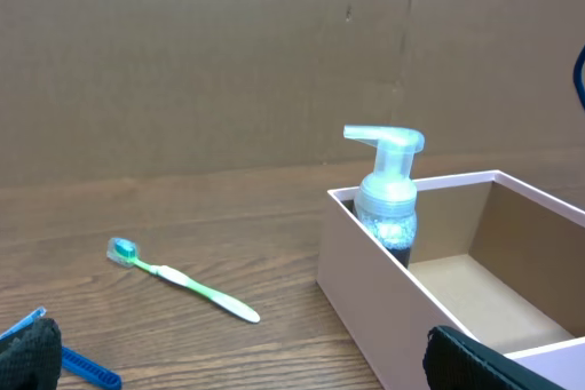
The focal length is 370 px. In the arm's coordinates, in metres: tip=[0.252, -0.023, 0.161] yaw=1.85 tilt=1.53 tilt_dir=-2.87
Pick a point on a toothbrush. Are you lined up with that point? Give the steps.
Toothbrush: pixel (121, 247)
Going straight down, the gripper lands: below the picture
Offset right in the picture ≈ -0.130 m
Offset up in the picture ≈ 0.258 m
Picture right, in the arm's axes = (cos(yaw), sin(yaw)) = (cos(1.85), sin(1.85)) = (-0.276, 0.961)
Picture up, in the arm's axes = (-sin(yaw), cos(yaw)) = (-0.961, -0.276)
Move = offset right × picture right + offset up × picture up = -0.130 × (-0.276, 0.961) + 0.258 × (-0.961, -0.276) = (-0.212, -0.196) m
New position = tip + move = (0.252, -0.023) + (-0.212, -0.196) = (0.040, -0.219) m
Length of the move = √((-0.212)² + (-0.196)²) = 0.289 m
Lined up (within 0.02 m)? 0.289 ≥ 0.02, so no
